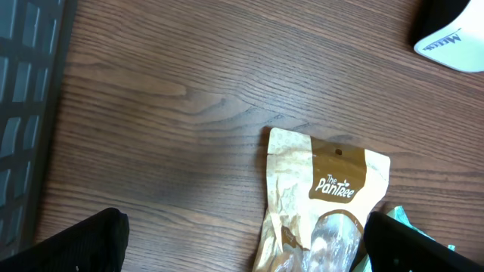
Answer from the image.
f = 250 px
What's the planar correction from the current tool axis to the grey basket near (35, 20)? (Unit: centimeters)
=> To line the gripper up with the grey basket near (35, 20) in its own frame, it should move 13.4 cm left and 7.1 cm up.
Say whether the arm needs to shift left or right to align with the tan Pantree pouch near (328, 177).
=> Going by the photo, right.
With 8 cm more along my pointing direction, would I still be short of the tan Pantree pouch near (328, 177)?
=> yes
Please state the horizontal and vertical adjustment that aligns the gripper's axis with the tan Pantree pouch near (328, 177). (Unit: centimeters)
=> It's 8.2 cm right and 6.6 cm down in the gripper's frame.
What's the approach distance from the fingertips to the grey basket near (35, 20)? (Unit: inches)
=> 4.1 in ahead.
